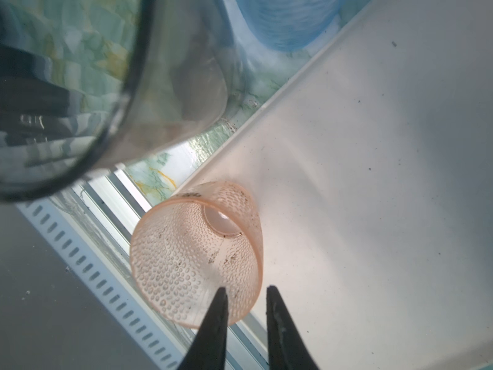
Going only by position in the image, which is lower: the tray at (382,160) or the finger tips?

the finger tips

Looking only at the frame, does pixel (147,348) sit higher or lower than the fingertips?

lower

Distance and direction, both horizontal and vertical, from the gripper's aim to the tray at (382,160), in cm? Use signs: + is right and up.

(+10.6, +3.0)

